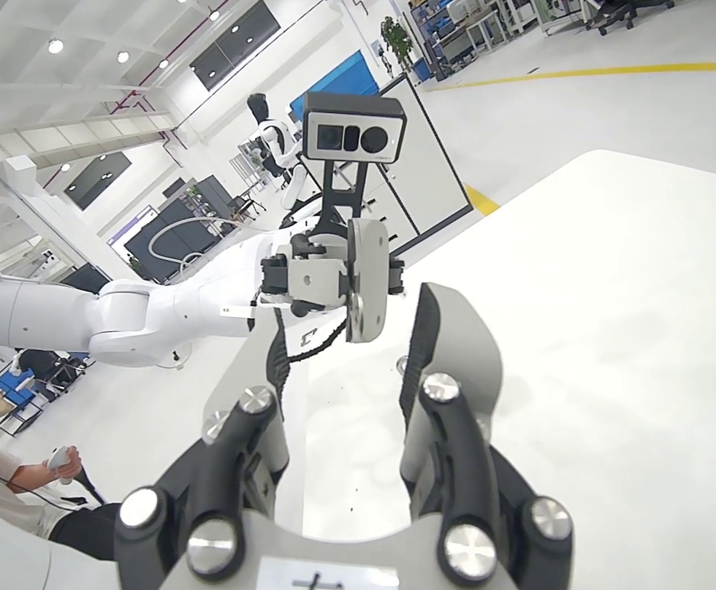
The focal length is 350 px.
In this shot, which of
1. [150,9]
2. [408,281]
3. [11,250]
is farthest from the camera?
[11,250]

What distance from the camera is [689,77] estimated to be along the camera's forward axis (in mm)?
2065

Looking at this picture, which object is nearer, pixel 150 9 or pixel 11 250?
pixel 150 9

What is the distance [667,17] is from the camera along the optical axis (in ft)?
9.77

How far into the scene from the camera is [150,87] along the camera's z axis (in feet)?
19.59

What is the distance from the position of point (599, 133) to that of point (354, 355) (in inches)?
95.80

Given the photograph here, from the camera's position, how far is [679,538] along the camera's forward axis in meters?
0.20

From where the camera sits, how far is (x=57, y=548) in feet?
1.06

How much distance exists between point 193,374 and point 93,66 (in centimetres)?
542.9

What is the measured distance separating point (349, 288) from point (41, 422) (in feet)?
24.23

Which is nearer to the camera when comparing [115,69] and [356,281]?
[356,281]

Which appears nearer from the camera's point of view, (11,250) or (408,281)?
(408,281)

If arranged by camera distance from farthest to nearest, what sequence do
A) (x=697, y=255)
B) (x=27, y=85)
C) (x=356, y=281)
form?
(x=27, y=85) > (x=697, y=255) > (x=356, y=281)

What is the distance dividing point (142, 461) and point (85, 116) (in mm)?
6456

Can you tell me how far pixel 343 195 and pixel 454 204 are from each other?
2.07 metres

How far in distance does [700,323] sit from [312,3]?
7899mm

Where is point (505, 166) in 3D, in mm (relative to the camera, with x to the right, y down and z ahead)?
(1062, -924, 2610)

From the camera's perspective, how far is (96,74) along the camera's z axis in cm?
520.7

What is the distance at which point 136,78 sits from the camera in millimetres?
6002

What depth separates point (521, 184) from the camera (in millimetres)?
2277

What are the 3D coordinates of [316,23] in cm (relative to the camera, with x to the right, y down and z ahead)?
(-70.5, -484.1, 615.6)

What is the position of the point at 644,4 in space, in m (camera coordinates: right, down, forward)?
(2.763, -2.804, 3.335)

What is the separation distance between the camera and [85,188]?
19.394 feet
